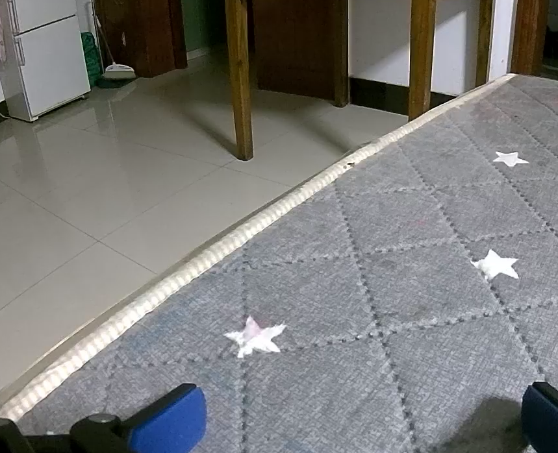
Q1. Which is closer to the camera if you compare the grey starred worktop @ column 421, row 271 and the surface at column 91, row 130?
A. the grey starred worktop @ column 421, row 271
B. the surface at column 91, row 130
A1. A

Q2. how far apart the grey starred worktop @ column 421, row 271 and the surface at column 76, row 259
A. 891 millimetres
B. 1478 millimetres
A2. B

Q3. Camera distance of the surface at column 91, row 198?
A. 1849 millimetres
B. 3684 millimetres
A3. A

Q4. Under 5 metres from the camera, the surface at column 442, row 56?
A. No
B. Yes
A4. B

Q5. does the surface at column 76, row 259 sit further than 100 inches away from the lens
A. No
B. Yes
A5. A

